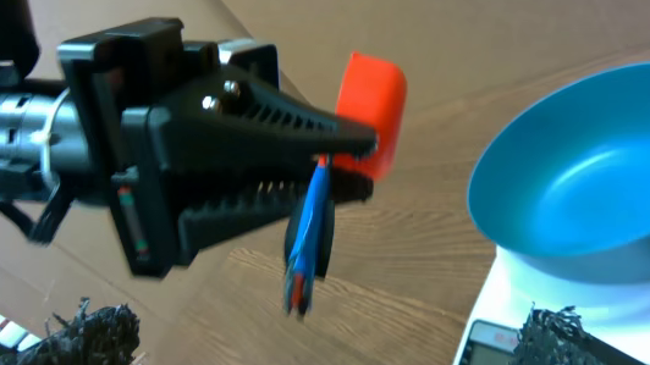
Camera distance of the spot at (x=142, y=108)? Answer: The camera is 13.5 cm from the spot at (x=142, y=108).
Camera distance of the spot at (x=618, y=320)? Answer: The camera is 24.7 cm from the spot at (x=618, y=320).
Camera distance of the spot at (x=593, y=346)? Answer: The camera is 7.2 cm from the spot at (x=593, y=346).
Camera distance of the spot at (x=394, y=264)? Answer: The camera is 48.8 cm from the spot at (x=394, y=264).
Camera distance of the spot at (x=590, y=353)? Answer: The camera is 7.1 cm from the spot at (x=590, y=353).
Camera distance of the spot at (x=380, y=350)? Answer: The camera is 40.4 cm from the spot at (x=380, y=350).
